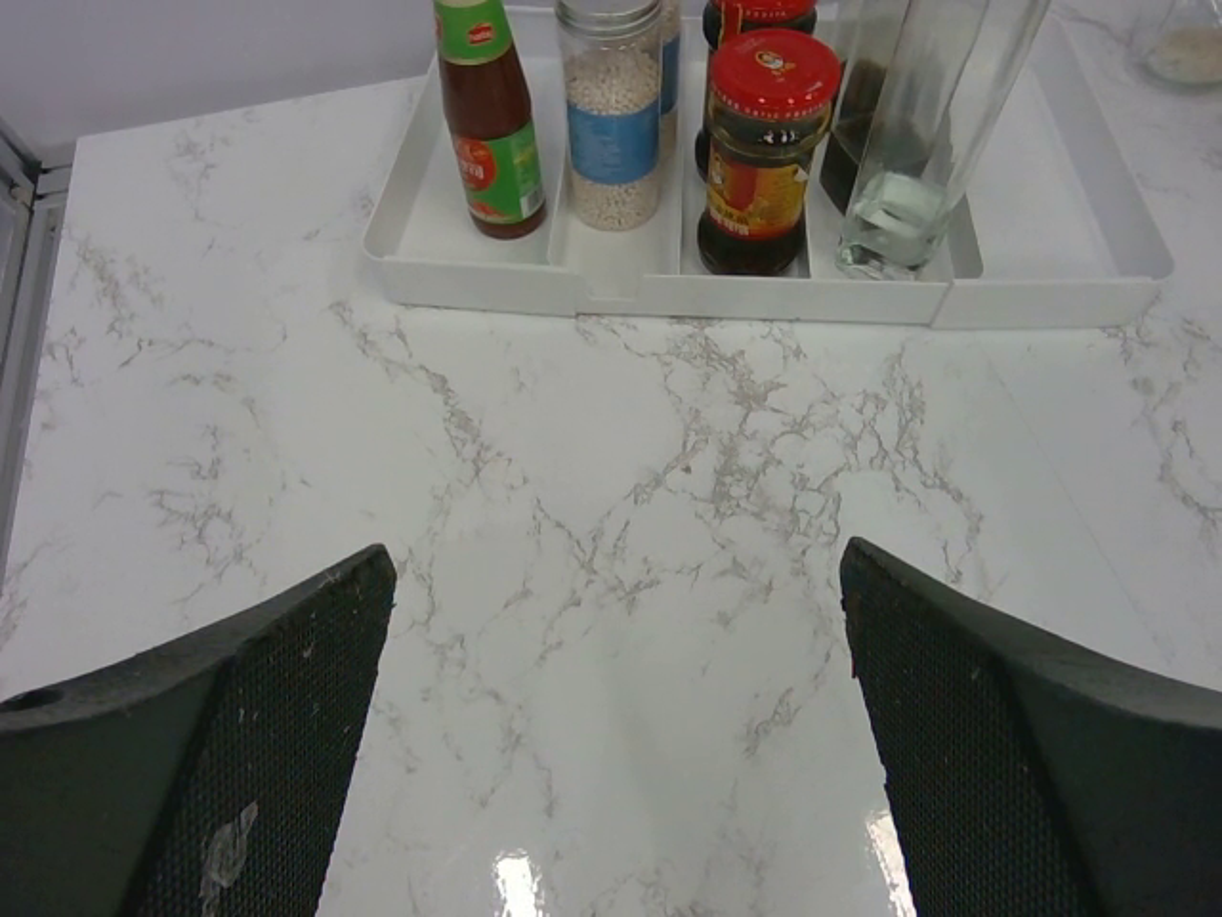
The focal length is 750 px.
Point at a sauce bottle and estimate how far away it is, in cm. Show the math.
Pixel: (485, 96)
Opposite edges: (447, 123), (529, 111)
Apparent size = sqrt((529 - 447)**2 + (123 - 111)**2) = 83 px
Physical size ~ 4.9 cm
Distance = focal length * physical size / apparent size = 750 * 4.9 / 83 = 44.3 cm
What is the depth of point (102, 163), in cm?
57.1
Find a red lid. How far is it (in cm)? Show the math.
Pixel: (774, 75)
Opposite edges: (713, 74), (839, 74)
Apparent size = 839 - 713 = 126 px
Physical size ~ 6.3 cm
Distance = focal length * physical size / apparent size = 750 * 6.3 / 126 = 37.5 cm
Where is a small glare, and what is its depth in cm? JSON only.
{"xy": [881, 841], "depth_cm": 33.6}
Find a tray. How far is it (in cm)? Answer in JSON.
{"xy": [1054, 243], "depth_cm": 49.9}
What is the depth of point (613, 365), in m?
0.46
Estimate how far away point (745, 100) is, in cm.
37.1
